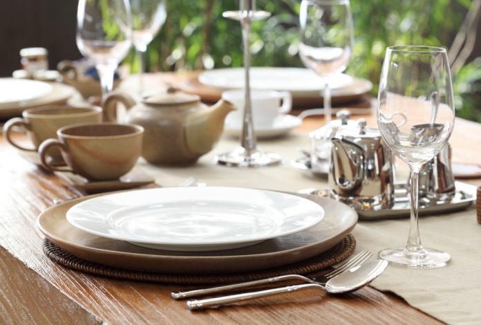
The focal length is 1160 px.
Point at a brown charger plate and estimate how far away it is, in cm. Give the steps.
Pixel: (200, 259)
Opposite edges: (50, 240), (352, 229)
Size in pixels = sqrt((352 - 50)**2 + (240 - 229)**2) = 302 px
True size ~ 28.5 cm
Depth = focal length * true size / size in pixels = 1160 * 28.5 / 302 = 109.5 cm
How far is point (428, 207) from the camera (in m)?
1.284
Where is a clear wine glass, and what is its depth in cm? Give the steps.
Pixel: (415, 128)
Opposite edges: (415, 48), (415, 267)
Size in pixels = 267 - 48 = 219 px
True size ~ 20.9 cm
Depth = focal length * true size / size in pixels = 1160 * 20.9 / 219 = 110.7 cm
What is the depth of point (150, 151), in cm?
157.9
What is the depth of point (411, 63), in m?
1.091
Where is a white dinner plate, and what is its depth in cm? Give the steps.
Pixel: (195, 218)
Opposite edges: (68, 218), (323, 214)
Size in pixels = sqrt((323 - 68)**2 + (218 - 214)**2) = 255 px
True size ~ 26.0 cm
Depth = focal length * true size / size in pixels = 1160 * 26.0 / 255 = 118.3 cm
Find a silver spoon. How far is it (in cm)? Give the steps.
Pixel: (329, 287)
Opposite edges: (187, 306), (385, 269)
Size in pixels = sqrt((385 - 187)**2 + (306 - 269)**2) = 201 px
True size ~ 18.1 cm
Depth = focal length * true size / size in pixels = 1160 * 18.1 / 201 = 104.5 cm
